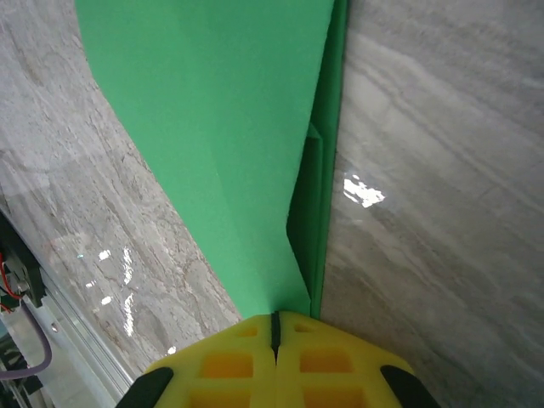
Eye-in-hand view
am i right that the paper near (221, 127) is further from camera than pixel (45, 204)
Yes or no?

No.

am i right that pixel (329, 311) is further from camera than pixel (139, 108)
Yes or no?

No.

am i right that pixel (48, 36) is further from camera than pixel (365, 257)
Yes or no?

Yes.

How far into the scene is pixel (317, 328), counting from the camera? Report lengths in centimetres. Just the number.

7.9

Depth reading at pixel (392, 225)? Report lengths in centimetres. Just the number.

6.3

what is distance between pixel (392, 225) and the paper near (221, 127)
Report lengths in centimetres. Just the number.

4.6

